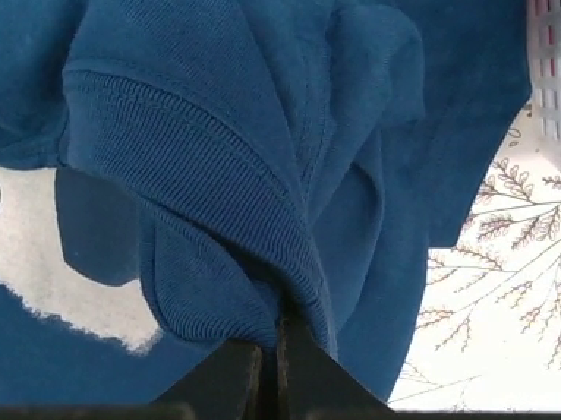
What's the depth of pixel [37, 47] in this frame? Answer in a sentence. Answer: Pixel [37, 47] is at a depth of 161 mm.
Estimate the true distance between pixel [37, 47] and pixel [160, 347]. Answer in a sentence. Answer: The estimated distance from pixel [160, 347] to pixel [37, 47] is 125 mm.
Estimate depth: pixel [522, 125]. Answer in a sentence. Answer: Measured from the camera, pixel [522, 125] is 234 mm away.
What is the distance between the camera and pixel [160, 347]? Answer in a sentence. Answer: The camera sees pixel [160, 347] at a depth of 232 mm.
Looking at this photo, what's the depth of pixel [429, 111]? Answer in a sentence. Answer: From the lens, pixel [429, 111] is about 221 mm away.
